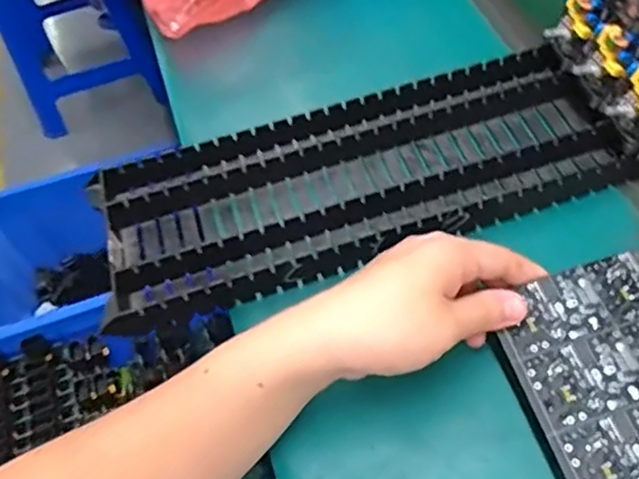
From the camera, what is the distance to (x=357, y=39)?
0.75 meters

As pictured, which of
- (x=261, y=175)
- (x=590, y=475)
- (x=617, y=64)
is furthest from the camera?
(x=261, y=175)

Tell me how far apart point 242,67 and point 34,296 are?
0.90 m

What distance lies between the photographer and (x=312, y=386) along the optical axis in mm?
390

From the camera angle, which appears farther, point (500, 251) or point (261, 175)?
point (261, 175)

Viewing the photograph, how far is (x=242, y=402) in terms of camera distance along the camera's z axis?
0.37 m

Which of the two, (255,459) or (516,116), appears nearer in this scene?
(255,459)

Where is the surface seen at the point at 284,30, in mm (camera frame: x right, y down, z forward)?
(-36, -220, 724)

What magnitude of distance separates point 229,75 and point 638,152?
1.361 feet

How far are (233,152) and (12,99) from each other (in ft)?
4.63

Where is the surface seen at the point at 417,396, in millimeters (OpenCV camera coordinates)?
(60, 97, 421)

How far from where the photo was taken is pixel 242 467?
16.06 inches

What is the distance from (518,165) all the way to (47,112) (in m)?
1.47

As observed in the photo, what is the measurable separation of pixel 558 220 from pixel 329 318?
215mm

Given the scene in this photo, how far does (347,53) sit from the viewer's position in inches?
29.58

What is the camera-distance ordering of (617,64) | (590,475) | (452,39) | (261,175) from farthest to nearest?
(452,39), (261,175), (617,64), (590,475)

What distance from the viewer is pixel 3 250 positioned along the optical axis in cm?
136.0

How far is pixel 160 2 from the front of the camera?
0.62 m

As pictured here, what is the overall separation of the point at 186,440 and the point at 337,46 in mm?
496

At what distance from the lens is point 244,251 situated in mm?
503

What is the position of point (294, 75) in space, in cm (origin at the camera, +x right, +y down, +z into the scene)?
(-2.6, -17.8, 74.4)

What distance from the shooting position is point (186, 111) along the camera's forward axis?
700 mm

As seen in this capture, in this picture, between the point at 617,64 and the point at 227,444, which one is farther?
the point at 617,64
